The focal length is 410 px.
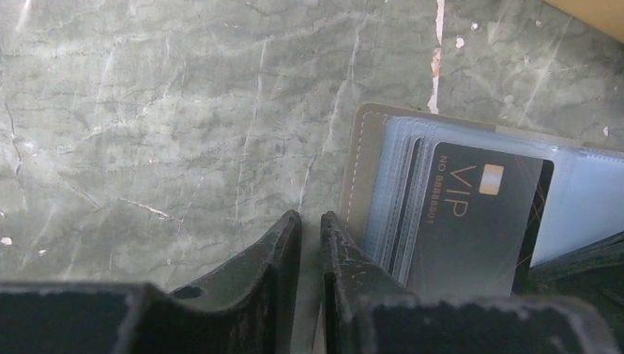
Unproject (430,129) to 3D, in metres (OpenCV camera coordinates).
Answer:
(0.045, -0.018, 0.152)

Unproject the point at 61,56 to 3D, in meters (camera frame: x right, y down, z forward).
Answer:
(-0.080, -0.039, 0.131)

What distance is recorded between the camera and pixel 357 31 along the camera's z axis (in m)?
0.15

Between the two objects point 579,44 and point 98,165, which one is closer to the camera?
point 98,165

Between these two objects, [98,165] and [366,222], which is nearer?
[98,165]

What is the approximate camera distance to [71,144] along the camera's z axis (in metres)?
0.14

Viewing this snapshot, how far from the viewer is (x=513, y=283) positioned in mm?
168

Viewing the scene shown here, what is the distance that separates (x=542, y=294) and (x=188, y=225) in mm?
140

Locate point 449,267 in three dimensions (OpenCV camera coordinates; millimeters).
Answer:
(55, 36, 161)

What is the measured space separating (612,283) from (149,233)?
0.527 ft

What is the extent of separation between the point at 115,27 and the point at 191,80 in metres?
0.03

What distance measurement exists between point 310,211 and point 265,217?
0.02 meters

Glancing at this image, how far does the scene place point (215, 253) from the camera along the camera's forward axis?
0.493 ft

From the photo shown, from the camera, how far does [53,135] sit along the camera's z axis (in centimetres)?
13.4

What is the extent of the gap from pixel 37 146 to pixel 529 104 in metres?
0.18

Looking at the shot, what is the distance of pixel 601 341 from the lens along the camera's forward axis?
32 mm

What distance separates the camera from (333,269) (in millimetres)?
92

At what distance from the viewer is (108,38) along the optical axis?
0.13 meters

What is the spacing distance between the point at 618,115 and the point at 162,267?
20.1 cm

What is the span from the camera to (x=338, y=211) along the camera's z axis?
15.6 cm
